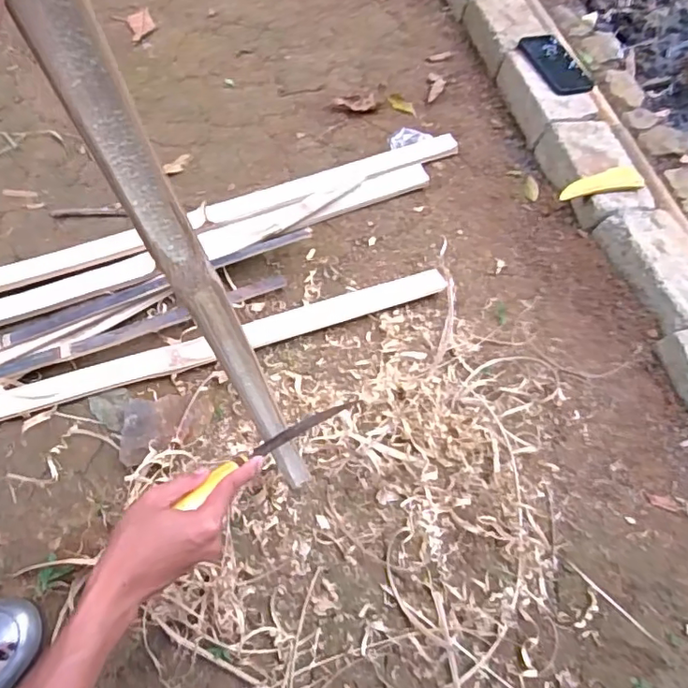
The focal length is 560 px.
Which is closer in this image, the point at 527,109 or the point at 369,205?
the point at 369,205

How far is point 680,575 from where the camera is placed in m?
0.702

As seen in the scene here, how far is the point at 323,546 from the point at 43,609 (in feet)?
1.024

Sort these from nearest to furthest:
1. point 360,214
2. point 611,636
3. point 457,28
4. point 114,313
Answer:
point 611,636 → point 114,313 → point 360,214 → point 457,28

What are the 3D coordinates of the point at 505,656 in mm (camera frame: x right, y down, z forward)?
(167, 335, 618)

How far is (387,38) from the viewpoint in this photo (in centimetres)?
124.8

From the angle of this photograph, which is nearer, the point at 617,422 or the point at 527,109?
the point at 617,422

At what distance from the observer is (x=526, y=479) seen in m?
0.714

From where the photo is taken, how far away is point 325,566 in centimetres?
62.4

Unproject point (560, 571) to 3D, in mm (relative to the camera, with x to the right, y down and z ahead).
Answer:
(242, 263, 676)

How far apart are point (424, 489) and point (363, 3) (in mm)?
1130

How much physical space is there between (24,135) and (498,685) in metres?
1.088

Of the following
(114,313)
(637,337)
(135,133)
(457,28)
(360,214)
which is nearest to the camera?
(135,133)

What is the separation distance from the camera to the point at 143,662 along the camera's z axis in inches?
21.92

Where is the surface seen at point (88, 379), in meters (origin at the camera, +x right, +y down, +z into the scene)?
(-0.341, 0.047, 0.702)

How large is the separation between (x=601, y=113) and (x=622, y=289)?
0.377 meters

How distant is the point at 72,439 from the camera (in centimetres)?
66.4

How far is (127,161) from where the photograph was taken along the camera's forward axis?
25.5 cm

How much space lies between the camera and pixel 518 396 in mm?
773

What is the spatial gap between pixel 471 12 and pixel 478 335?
30.84 inches

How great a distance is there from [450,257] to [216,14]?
0.797 metres

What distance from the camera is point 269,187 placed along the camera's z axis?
3.073 ft

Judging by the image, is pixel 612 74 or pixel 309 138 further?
pixel 612 74
